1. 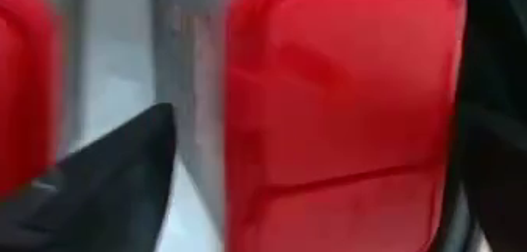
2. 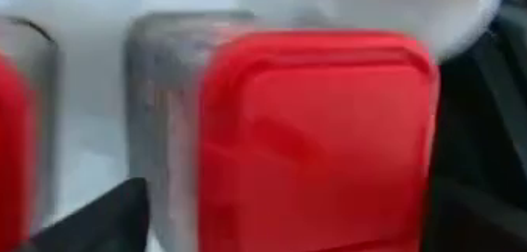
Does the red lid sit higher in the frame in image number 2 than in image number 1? no
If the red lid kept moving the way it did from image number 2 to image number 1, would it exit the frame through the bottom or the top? the top
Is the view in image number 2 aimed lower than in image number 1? no
